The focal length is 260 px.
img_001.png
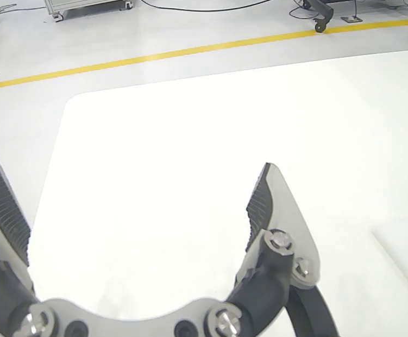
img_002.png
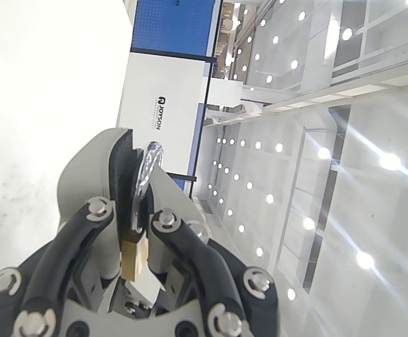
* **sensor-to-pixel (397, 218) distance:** 425 centimeters
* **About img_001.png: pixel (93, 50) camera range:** 202 centimeters
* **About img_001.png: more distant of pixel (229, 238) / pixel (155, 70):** pixel (155, 70)
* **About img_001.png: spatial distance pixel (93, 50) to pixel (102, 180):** 215 centimeters
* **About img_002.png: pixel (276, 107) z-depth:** 590 centimeters
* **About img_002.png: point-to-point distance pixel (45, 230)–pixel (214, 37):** 312 centimeters
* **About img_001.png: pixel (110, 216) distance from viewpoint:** 28 centimeters
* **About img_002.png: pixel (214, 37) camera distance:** 297 centimeters
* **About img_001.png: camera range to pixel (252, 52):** 190 centimeters
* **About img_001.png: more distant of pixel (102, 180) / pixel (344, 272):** pixel (102, 180)
